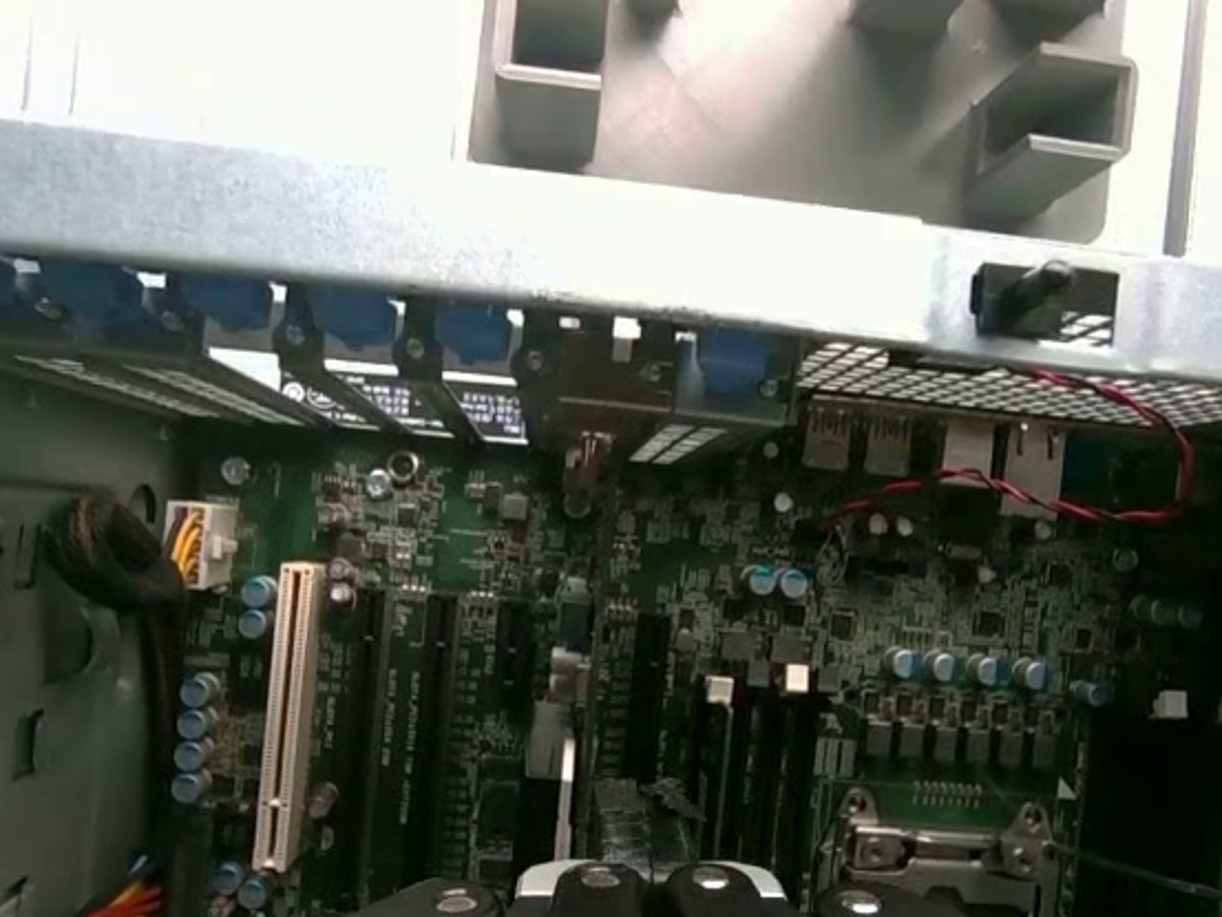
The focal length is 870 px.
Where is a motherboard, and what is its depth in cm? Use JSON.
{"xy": [471, 672], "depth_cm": 25.7}
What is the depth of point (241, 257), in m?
0.106
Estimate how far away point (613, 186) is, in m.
0.108
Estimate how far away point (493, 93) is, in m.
0.272
